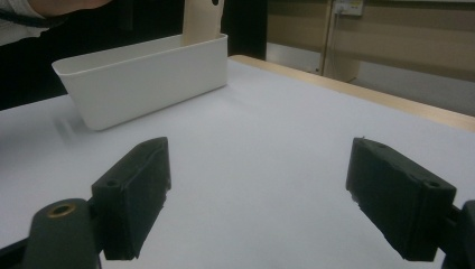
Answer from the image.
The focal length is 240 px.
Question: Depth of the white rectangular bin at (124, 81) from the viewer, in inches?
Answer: 14.1 inches, roughly.

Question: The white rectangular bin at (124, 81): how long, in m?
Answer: 0.258 meters or so.

